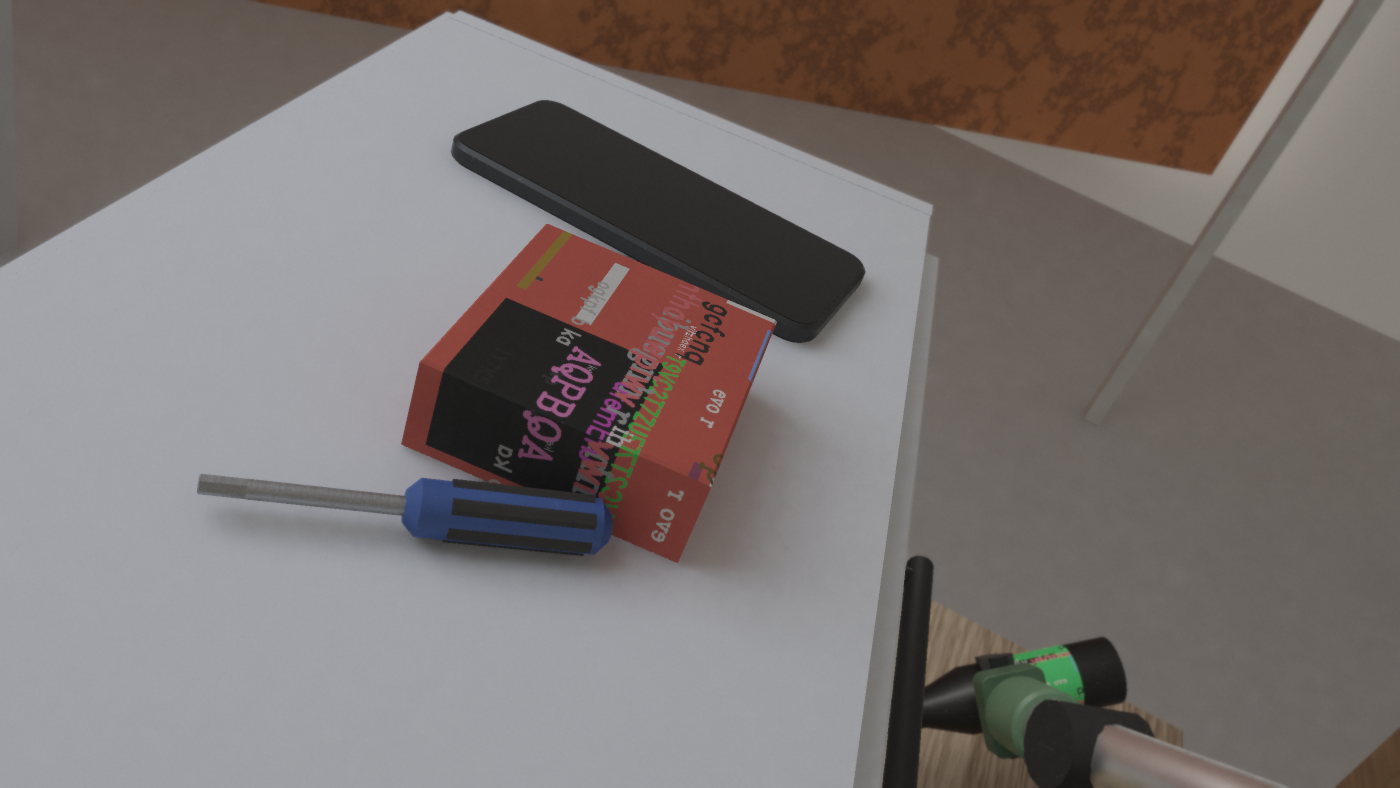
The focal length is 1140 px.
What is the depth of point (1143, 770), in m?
0.724
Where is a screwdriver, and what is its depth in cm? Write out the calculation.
Position in the image: (454, 511)
Endpoints: (198, 485), (612, 526)
Size in the image = sqrt((612 - 198)**2 + (526 - 485)**2) = 416 px
Actual size ~ 9.3 cm
Depth = focal length * actual size / size in the image = 1140 * 9.3 / 416 = 25.5 cm
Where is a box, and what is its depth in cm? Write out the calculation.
Position in the image: (592, 385)
Endpoints: (454, 324), (728, 442)
Size in the image = sqrt((728 - 454)**2 + (442 - 324)**2) = 298 px
Actual size ~ 7.6 cm
Depth = focal length * actual size / size in the image = 1140 * 7.6 / 298 = 29.1 cm
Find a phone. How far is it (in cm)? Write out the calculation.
Position in the image: (663, 214)
Endpoints: (484, 122), (839, 308)
Size in the image = sqrt((839 - 484)**2 + (308 - 122)**2) = 401 px
Actual size ~ 15.3 cm
Depth = focal length * actual size / size in the image = 1140 * 15.3 / 401 = 43.5 cm
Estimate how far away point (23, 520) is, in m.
0.236
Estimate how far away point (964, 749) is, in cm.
115.1
